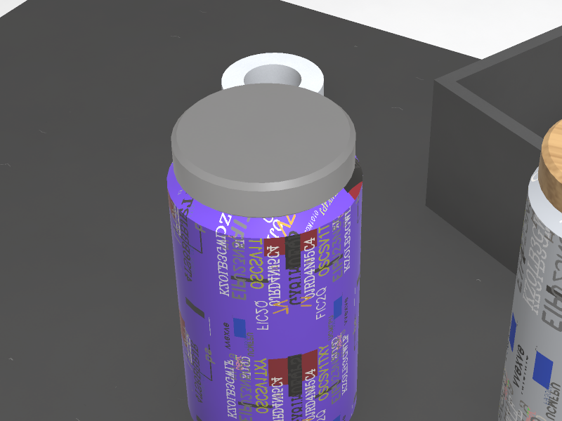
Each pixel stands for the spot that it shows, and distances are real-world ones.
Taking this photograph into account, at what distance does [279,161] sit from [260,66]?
28.3 centimetres

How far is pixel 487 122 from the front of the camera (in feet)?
1.835

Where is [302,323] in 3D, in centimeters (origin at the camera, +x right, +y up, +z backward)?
(0.8, -4.1, -45.1)

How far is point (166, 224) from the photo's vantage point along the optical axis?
620 mm

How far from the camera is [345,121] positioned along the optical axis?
441 mm

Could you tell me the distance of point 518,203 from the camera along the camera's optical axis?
56.3cm

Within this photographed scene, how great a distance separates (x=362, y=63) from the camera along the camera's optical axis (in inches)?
28.90

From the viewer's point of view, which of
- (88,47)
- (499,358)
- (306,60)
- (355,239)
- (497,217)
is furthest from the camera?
(88,47)

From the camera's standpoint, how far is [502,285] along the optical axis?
580 mm

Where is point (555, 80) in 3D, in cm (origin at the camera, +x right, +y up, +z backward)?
(13.8, 6.5, -62.6)

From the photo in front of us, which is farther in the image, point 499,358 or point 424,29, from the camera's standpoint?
point 424,29

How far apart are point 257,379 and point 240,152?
0.092 meters

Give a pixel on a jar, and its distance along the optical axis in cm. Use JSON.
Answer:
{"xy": [267, 254], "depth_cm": 42.7}

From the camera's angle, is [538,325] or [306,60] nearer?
[538,325]

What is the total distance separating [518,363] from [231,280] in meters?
0.114

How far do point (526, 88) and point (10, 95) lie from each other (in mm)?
294

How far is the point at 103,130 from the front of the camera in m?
0.685

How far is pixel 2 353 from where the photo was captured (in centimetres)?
55.2
